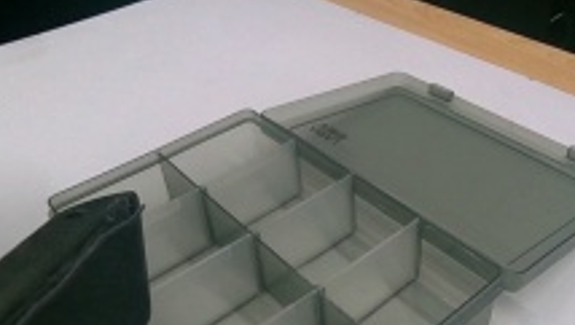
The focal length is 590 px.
Pixel 404,6 lies at roughly 635 millimetres from the camera.
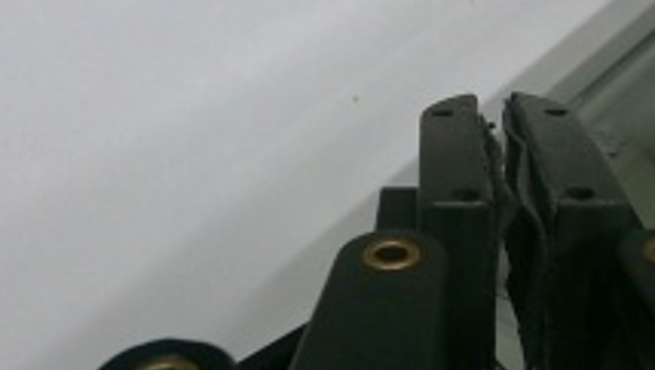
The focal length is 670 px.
Pixel 295,224 lies at roughly 196 millimetres from the camera.
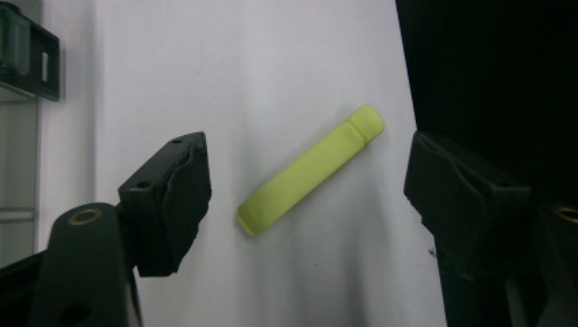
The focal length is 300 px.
Pixel 342,94 lies at roughly 130 millimetres from the camera.
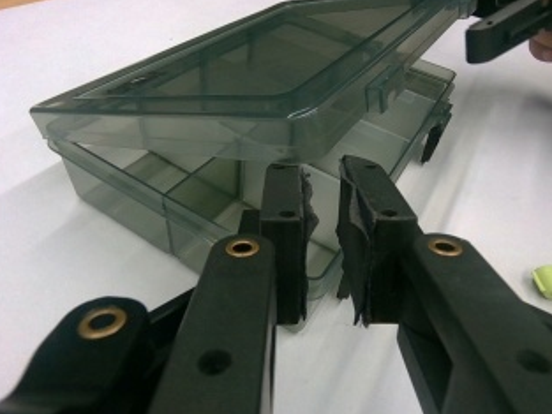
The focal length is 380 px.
Pixel 111,221 lies at roughly 185 millimetres from the camera.
